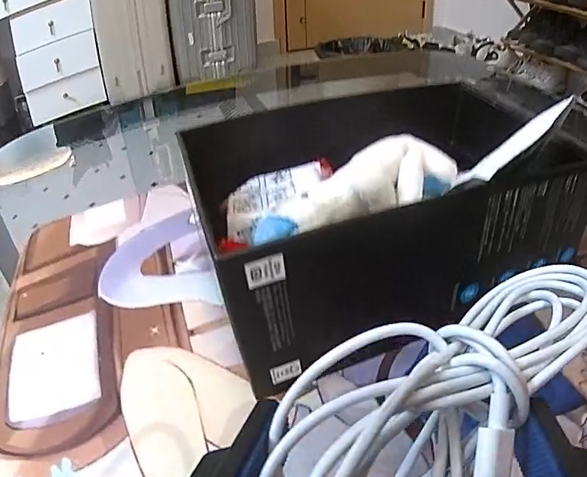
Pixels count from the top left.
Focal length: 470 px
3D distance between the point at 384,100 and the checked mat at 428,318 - no checked mat visible
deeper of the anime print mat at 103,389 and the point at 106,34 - the point at 106,34
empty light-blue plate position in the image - no empty light-blue plate visible
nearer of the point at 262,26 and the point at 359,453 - the point at 359,453
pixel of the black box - 406,268
